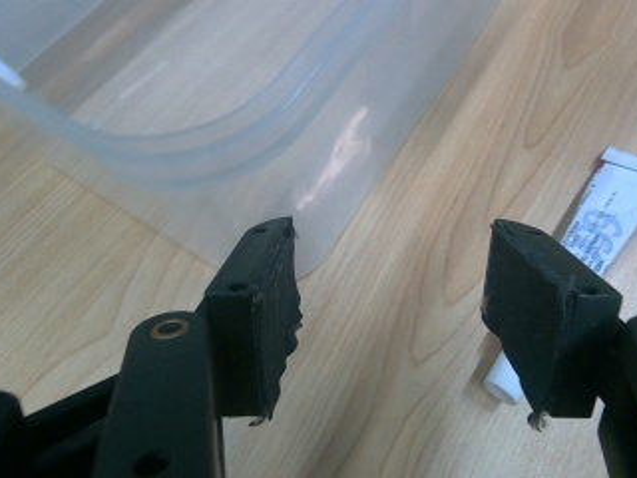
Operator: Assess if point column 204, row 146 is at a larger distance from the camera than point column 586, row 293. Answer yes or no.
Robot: yes
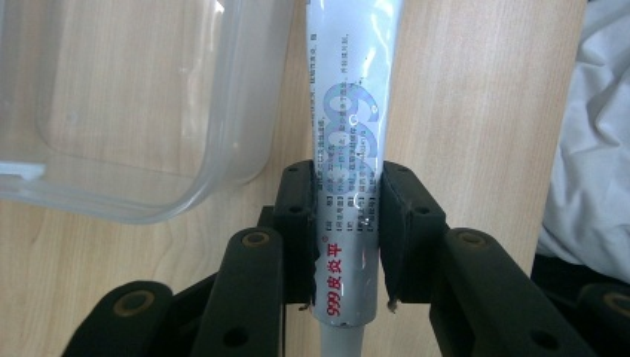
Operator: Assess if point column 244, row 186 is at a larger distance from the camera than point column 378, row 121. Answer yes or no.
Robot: yes
